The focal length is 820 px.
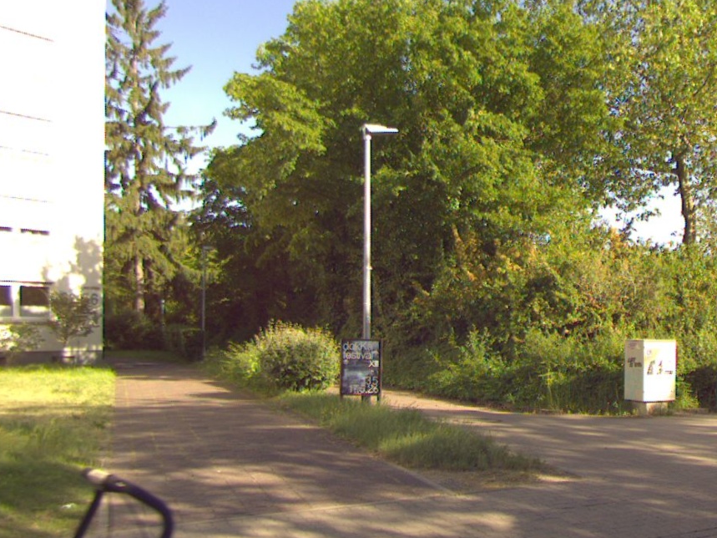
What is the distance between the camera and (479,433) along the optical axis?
30.9ft

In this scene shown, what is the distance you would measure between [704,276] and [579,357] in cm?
681

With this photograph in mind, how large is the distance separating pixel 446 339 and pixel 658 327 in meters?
6.46

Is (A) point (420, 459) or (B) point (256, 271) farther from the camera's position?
(B) point (256, 271)

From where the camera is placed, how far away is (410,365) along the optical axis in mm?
21459

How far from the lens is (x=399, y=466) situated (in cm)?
847

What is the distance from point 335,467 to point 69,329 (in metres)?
22.7

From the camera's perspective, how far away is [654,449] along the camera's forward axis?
367 inches

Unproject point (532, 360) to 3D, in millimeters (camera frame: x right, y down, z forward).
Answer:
(3519, 1762, 16183)

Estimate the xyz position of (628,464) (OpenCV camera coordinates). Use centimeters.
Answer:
(287, 200, 836)

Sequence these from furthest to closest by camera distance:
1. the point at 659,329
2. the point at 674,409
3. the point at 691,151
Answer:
the point at 691,151
the point at 659,329
the point at 674,409

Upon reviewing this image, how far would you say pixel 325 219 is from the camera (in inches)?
1236

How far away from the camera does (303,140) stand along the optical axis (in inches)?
777

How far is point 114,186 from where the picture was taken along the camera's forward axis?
51693 millimetres

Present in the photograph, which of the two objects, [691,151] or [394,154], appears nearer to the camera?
[394,154]

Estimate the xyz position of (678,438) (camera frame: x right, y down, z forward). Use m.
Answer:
(4.07, 2.06, 9.89)

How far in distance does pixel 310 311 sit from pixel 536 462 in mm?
29900

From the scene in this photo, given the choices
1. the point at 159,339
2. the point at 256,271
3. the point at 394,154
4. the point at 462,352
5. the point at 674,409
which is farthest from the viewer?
the point at 159,339

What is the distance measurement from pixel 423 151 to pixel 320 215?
13000 millimetres

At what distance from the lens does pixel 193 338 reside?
115 feet

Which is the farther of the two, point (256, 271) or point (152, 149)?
point (152, 149)

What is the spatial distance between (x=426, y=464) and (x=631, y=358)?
640 cm

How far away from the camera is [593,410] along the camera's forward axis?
1317 cm
